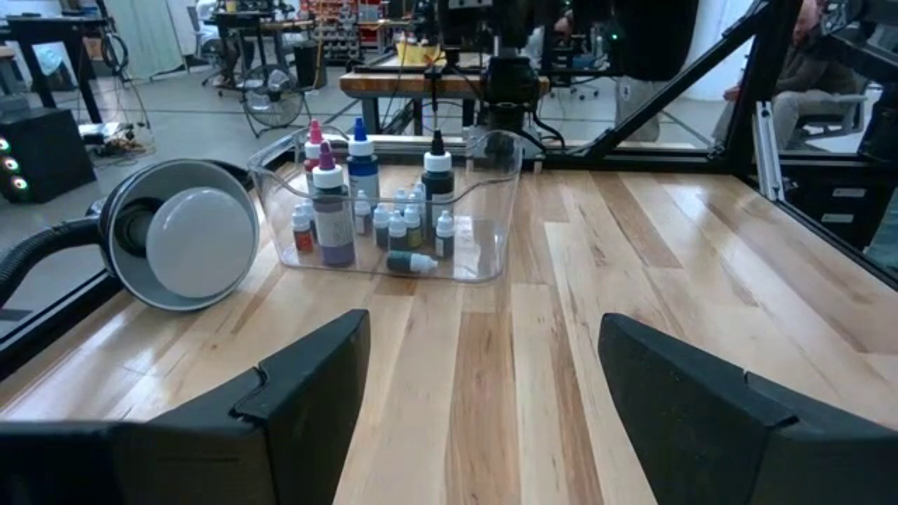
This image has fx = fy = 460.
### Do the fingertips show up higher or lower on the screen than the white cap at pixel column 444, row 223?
lower

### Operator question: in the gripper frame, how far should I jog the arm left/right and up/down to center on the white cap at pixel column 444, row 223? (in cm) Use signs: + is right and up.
-2, -6

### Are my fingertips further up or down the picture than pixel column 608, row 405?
up

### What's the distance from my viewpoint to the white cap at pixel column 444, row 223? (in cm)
41

